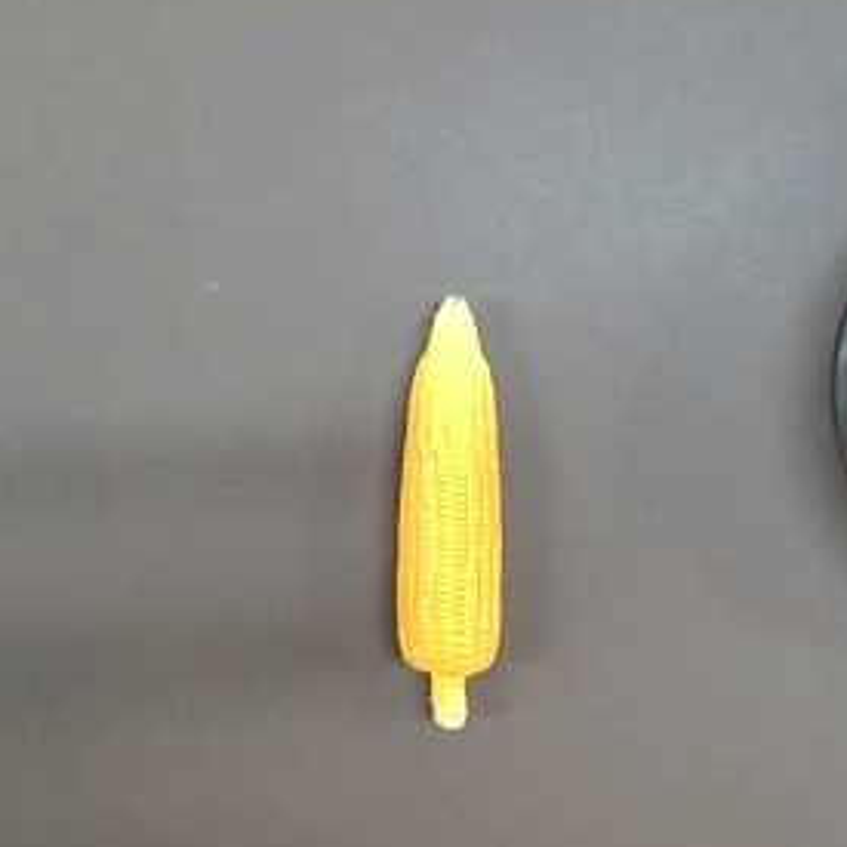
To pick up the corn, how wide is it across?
Maybe 2.0 inches.
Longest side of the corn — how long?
It's 8.1 inches long.
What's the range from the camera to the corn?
It's about 21.4 inches away.
